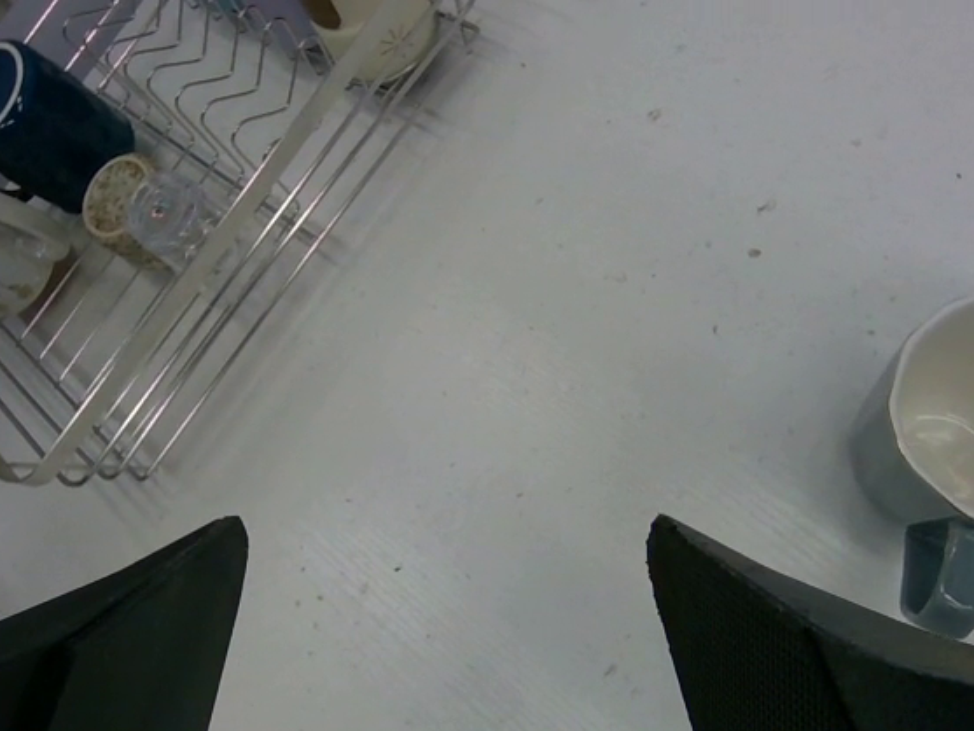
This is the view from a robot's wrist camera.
<question>Does the grey handled mug fall inside the right half of the frame?
Options: yes | no</question>
<answer>yes</answer>
<question>If someone said the grey handled mug is to the right of the speckled cream cup in this photo, would they be wrong?
Options: no | yes</question>
<answer>no</answer>
<question>A card covers exactly one half of the image, left or right. Which half must it be if the speckled cream cup is showing?
Options: right | left</question>
<answer>right</answer>
